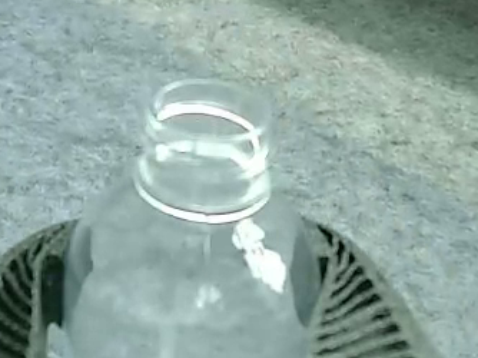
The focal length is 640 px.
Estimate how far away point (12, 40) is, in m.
0.308
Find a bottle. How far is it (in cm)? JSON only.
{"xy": [188, 341], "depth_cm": 11.0}
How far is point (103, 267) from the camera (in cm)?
11.2
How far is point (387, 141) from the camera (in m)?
0.273
